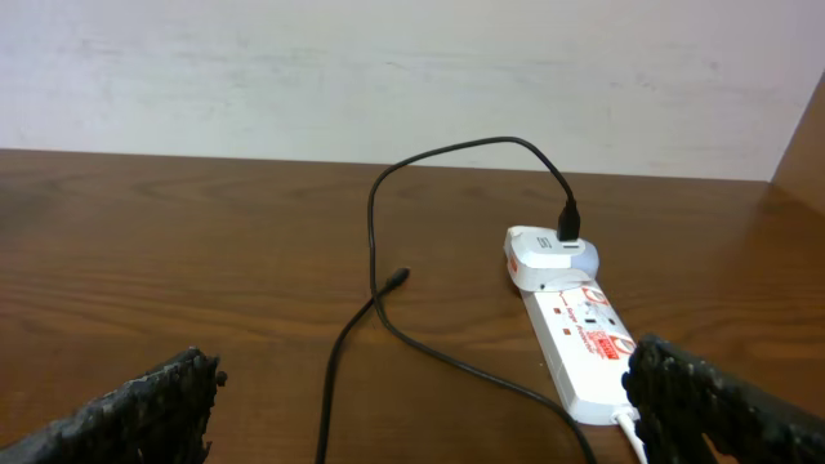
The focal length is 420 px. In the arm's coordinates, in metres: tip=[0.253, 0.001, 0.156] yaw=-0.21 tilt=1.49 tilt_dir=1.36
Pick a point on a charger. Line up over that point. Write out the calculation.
Charger: at (371, 226)
Going straight down, the gripper lands: below the picture
Gap right in the picture: about -0.036 m
Gap up in the picture: about 0.337 m
Picture right, in the arm's axes = (cos(yaw), sin(yaw)) = (cos(-0.21), sin(-0.21)) = (0.978, -0.208)
Picture up, in the arm's axes = (-sin(yaw), cos(yaw)) = (0.208, 0.978)
Move = gap right * picture right + gap up * picture up = -0.036 * (0.978, -0.208) + 0.337 * (0.208, 0.978) = (0.035, 0.337) m
Goal = tip + move = (0.253, 0.001) + (0.035, 0.337) = (0.288, 0.338) m
Length of the move = sqrt(0.035^2 + 0.337^2) = 0.339 m
Lined up before the move (within 0.02 m)? 0.339 >= 0.02, so no
